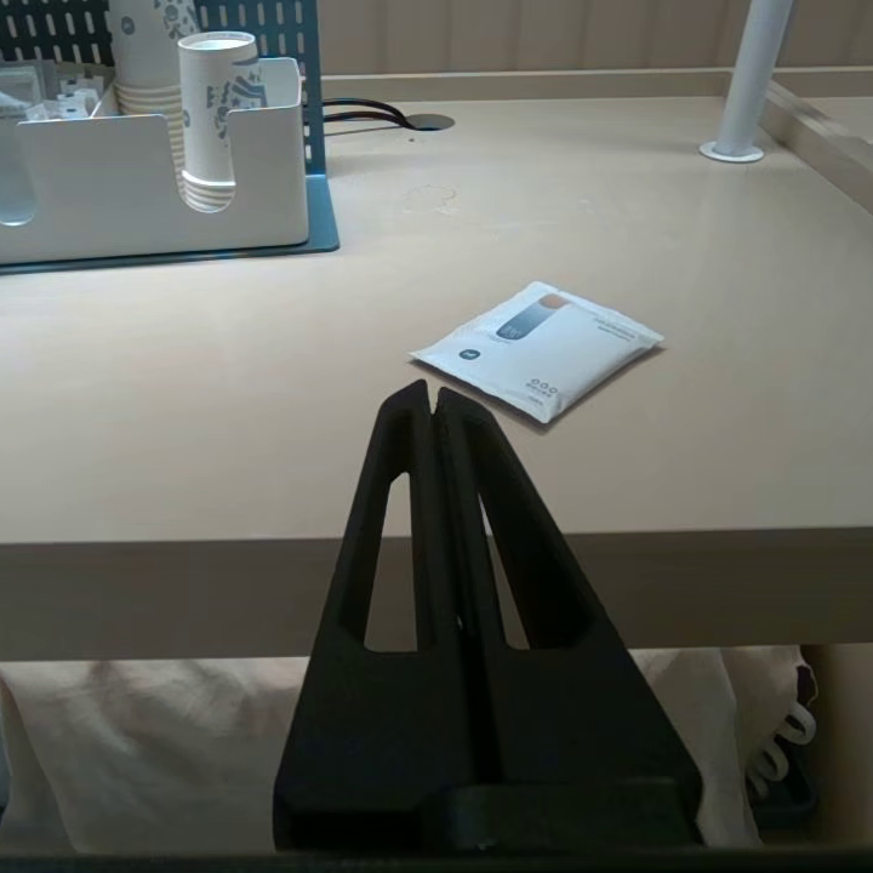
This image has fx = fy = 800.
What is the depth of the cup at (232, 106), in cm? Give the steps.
Physical size: about 5.6 cm
Edge pixels: (184, 109), (266, 104)
Size in the image = sqrt((266 - 184)^2 + (109 - 104)^2) = 82 px
Distance from the camera = focal length * physical size / size in the image = 800 * 5.6 / 82 = 54.6 cm
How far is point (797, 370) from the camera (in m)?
0.463
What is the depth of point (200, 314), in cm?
52.7
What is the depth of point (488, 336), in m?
0.490
